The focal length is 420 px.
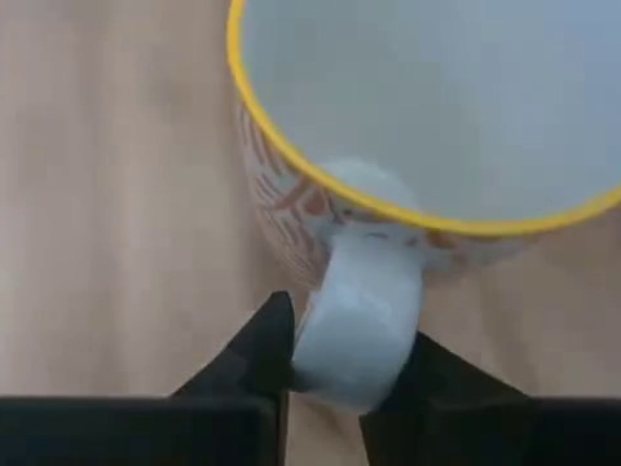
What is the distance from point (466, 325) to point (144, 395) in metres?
0.130

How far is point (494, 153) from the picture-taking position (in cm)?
11.4

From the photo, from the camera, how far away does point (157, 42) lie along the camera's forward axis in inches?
7.65

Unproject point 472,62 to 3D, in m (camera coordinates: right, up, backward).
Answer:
(0.042, 0.044, -0.112)

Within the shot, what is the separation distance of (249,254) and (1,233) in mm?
101

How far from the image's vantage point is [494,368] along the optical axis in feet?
0.567

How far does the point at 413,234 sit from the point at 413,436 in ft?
0.100

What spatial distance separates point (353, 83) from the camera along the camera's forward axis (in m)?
0.124

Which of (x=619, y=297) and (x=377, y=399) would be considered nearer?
(x=377, y=399)

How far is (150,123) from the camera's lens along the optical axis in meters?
0.182

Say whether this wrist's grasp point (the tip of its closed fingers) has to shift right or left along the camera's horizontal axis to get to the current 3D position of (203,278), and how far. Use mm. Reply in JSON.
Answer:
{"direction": "left", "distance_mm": 45}

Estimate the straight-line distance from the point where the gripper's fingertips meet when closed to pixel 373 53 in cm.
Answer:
7.0

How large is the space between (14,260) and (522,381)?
208 millimetres

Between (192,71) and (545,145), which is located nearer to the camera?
(545,145)

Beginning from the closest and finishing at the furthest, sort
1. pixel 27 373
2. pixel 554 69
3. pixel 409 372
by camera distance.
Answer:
pixel 409 372 < pixel 554 69 < pixel 27 373

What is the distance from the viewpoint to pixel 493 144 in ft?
0.376

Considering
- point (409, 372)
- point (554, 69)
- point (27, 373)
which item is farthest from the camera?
point (27, 373)

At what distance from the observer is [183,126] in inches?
7.28

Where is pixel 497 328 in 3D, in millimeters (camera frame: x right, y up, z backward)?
(77, -39, -179)

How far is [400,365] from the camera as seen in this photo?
0.068 meters

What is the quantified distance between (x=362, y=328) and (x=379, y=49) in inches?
3.17

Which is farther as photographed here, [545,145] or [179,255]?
[179,255]

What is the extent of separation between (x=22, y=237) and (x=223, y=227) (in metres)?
0.081

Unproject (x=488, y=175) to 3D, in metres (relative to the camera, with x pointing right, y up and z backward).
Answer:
(0.047, 0.015, -0.115)

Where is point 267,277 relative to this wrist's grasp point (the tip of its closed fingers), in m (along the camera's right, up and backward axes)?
(-0.019, 0.001, -0.062)

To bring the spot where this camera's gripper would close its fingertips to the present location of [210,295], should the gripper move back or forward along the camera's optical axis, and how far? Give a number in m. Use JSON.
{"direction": "forward", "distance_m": 0.057}

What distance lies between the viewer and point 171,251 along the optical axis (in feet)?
0.552
